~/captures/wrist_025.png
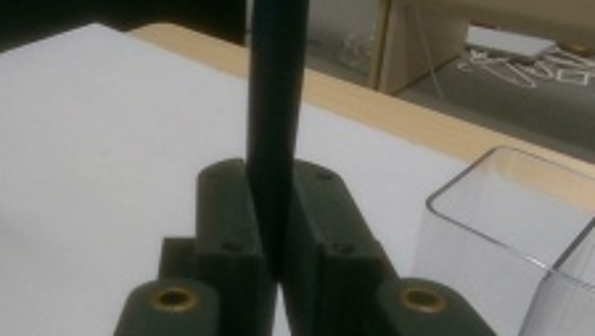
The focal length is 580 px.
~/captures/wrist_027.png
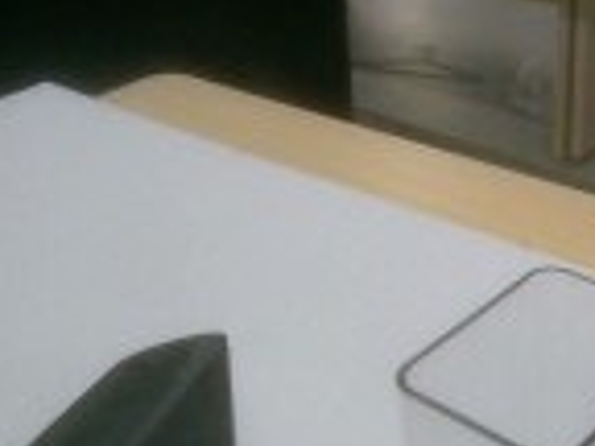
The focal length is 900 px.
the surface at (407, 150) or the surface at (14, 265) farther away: surface at (407, 150)
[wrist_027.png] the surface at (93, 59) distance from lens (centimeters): 117.2
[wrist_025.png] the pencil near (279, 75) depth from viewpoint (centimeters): 7.3
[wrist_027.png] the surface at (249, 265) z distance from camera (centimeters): 43.6
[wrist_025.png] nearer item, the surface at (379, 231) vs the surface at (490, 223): surface at (490, 223)
